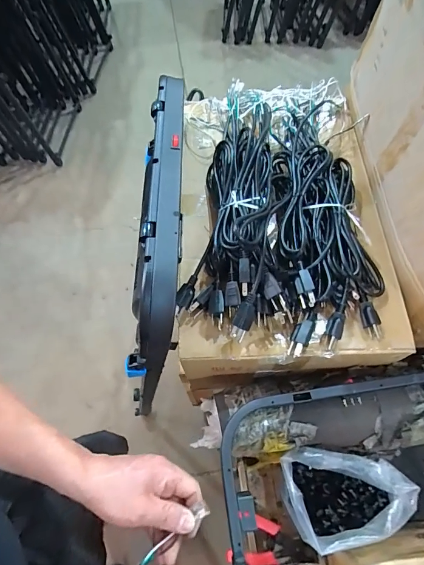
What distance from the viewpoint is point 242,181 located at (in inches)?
21.33

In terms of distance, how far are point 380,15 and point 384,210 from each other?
1.087ft

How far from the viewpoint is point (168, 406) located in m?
1.314

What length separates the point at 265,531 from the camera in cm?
61.5

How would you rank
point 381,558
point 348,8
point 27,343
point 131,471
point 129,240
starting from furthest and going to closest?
point 348,8 → point 129,240 → point 27,343 → point 381,558 → point 131,471

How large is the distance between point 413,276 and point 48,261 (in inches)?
63.56

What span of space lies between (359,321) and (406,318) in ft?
0.233

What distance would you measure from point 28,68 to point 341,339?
2609 millimetres

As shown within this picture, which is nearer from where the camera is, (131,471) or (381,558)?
(131,471)

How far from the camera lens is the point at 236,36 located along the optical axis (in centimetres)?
213.8

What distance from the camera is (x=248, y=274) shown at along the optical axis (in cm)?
46.4

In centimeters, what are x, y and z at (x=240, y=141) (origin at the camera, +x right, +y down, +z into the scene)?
(4.9, -24.0, 58.1)

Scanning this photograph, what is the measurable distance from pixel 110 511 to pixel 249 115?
2.209 feet

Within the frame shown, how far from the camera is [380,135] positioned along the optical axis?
1.892 feet

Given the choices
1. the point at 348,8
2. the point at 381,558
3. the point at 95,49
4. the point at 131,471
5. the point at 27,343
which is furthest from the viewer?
the point at 95,49

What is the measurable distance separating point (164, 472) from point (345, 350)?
28.9 centimetres

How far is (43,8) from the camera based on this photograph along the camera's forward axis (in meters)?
1.893

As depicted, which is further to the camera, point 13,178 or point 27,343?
point 13,178

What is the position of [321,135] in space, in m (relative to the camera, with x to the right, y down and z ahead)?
(0.220, -0.295, 0.682)

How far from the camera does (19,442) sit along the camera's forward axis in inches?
14.55

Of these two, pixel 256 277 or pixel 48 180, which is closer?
pixel 256 277

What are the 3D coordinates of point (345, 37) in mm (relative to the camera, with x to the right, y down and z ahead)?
(860, -1576, 2197)

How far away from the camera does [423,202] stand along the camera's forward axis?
0.476 m
